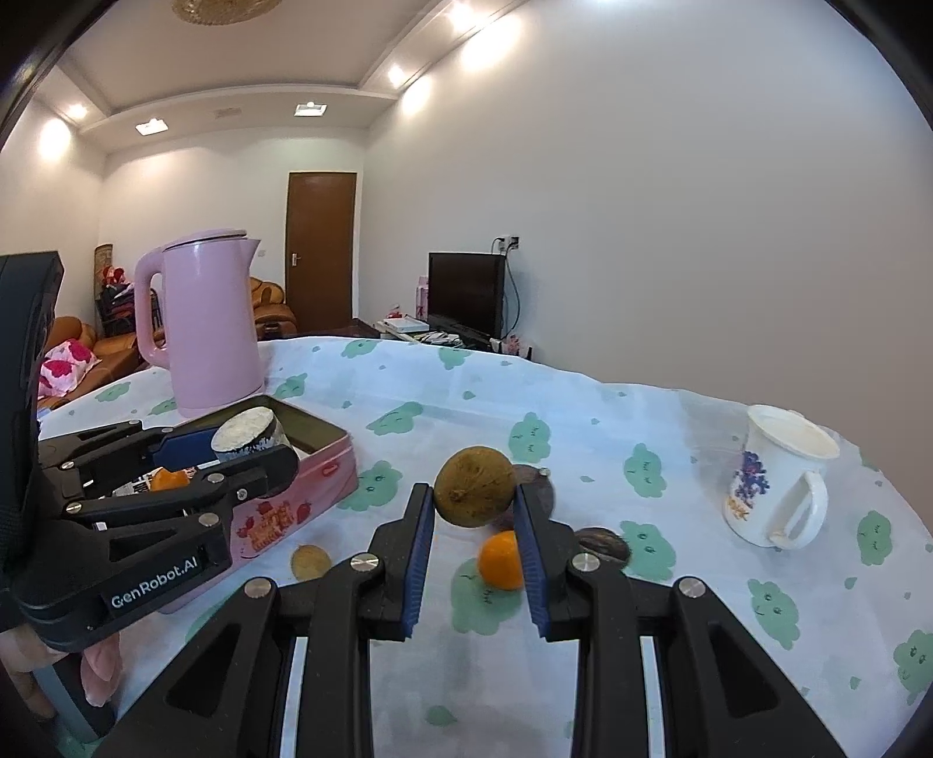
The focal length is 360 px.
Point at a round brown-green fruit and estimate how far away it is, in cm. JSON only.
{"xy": [474, 488], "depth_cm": 11.0}
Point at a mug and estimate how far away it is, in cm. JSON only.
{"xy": [772, 490], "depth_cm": 19.5}
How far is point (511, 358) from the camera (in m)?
0.415
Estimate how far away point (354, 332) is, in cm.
387.8
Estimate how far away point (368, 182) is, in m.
3.503
